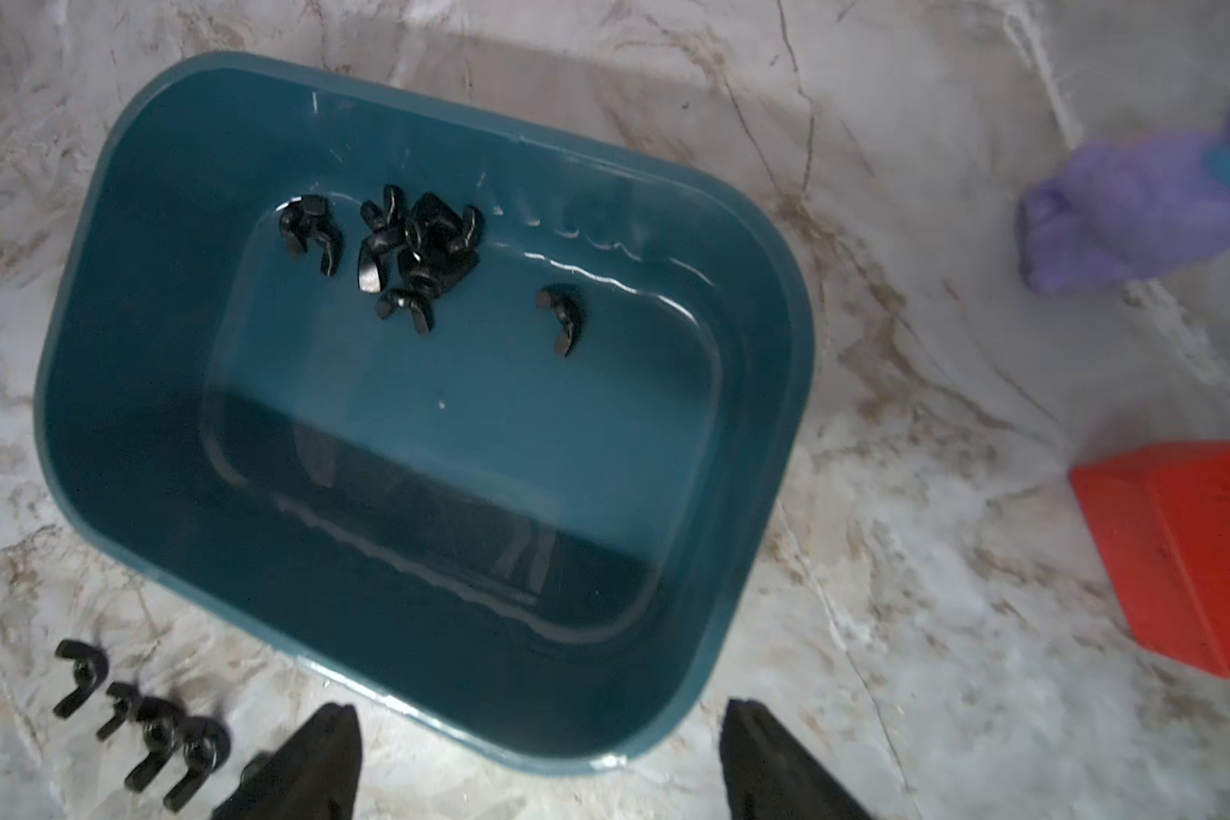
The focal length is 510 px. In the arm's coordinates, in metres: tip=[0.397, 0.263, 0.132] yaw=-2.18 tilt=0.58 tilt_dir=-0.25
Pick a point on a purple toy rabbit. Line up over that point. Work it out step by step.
Purple toy rabbit: at (1143, 206)
Where the gripper would land: (607, 598)
Offset right in the image ≈ 0.144 m
Offset up in the image ≈ 0.110 m
Image right, in the arm's axes = (cos(yaw), sin(yaw)) = (cos(-2.18), sin(-2.18)) = (-0.572, -0.820)
Image up, in the arm's axes = (-sin(yaw), cos(yaw)) = (0.820, -0.572)
Move = offset right × image right + offset up × image up = 0.144 × (-0.572, -0.820) + 0.110 × (0.820, -0.572) = (0.008, -0.181) m
Goal = tip + move = (0.397, 0.263) + (0.008, -0.181) = (0.405, 0.082) m
Distance to move = √(0.008² + (-0.181)²) = 0.181 m
Lined up before the move (within 0.02 m)? 0.181 ≥ 0.02, so no
